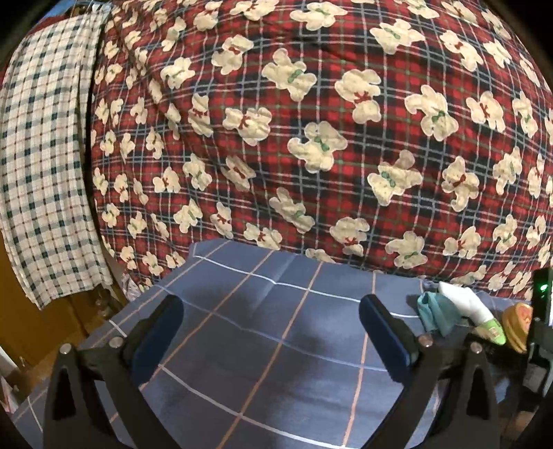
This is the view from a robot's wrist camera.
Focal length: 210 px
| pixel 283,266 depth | 0.336 m |
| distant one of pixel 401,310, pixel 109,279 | Pixel 109,279 |
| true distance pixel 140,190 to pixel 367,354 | 0.555 m |
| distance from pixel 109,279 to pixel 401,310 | 0.819 m |
